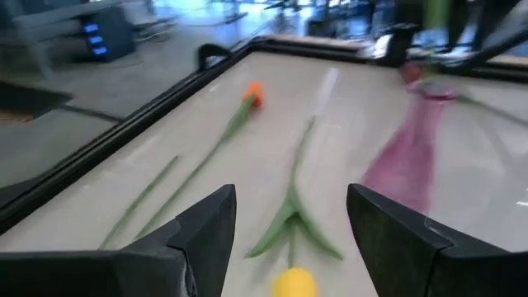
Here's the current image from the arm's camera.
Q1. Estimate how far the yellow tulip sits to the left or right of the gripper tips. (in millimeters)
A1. Just about 12 mm to the right.

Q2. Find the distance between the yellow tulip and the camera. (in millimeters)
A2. Estimated at 208 mm.

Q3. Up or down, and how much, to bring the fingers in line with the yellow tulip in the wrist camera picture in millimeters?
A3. Should be 112 mm down.

